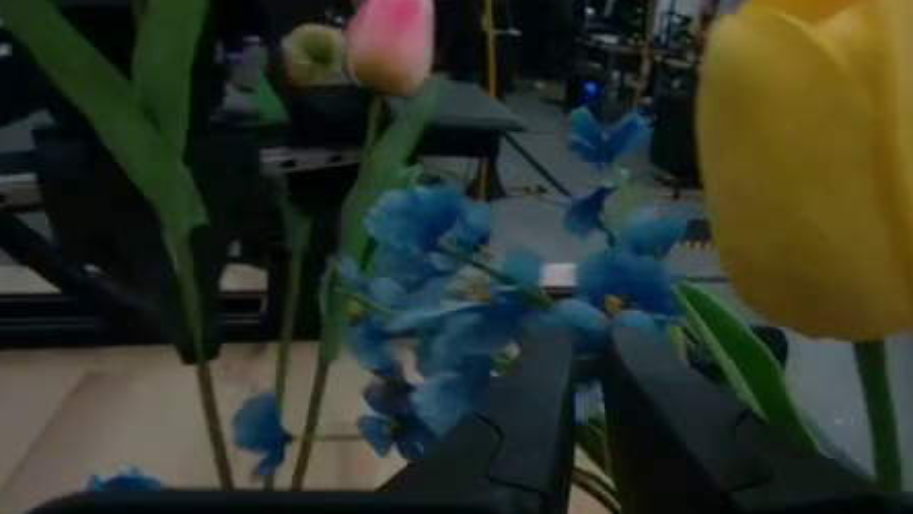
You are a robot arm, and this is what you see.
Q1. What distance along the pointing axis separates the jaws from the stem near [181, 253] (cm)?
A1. 10.0 cm

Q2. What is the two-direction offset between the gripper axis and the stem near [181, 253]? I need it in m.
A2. left by 0.120 m, down by 0.023 m

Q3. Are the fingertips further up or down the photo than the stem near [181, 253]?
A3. down

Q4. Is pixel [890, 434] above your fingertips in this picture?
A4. no

